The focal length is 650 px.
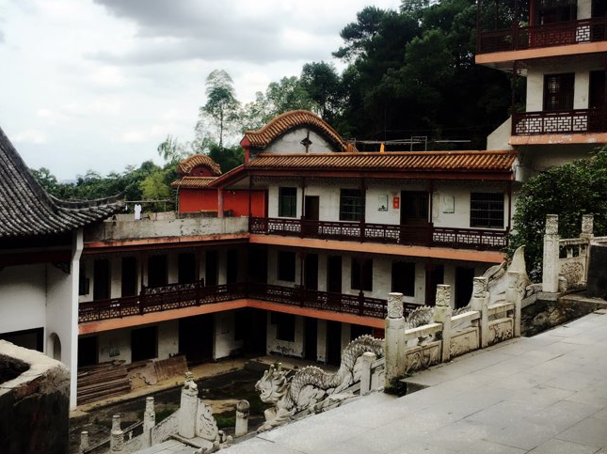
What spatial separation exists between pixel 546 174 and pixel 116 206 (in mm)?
11969

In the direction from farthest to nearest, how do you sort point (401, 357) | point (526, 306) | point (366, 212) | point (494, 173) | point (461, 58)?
1. point (461, 58)
2. point (366, 212)
3. point (494, 173)
4. point (526, 306)
5. point (401, 357)

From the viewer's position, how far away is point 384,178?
23300 millimetres

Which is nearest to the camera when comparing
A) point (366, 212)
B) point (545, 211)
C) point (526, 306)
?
point (526, 306)

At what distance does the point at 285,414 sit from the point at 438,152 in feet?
38.0

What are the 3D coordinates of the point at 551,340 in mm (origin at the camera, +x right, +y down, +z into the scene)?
(3898, 1788, 10259)

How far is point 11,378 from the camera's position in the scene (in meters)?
4.91

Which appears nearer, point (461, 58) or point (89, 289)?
point (89, 289)

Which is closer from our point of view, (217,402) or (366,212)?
(217,402)

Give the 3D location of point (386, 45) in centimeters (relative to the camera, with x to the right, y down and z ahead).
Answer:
(516, -1132, 4020)

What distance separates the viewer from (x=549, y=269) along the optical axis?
13.2 metres

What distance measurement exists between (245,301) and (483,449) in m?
20.0

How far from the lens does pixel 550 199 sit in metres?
15.9

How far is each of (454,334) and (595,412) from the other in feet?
8.59

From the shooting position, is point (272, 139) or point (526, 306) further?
point (272, 139)

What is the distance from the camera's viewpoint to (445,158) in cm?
2150

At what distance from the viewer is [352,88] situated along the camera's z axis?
41.4m

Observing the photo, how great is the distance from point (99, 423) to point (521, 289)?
13.1m

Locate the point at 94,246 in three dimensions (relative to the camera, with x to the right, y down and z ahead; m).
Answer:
(-6.48, 0.60, 20.62)

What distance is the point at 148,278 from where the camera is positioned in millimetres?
24273

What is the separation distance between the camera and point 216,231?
24.5m

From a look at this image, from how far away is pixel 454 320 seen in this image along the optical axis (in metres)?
9.26

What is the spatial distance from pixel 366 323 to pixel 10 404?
19363 millimetres
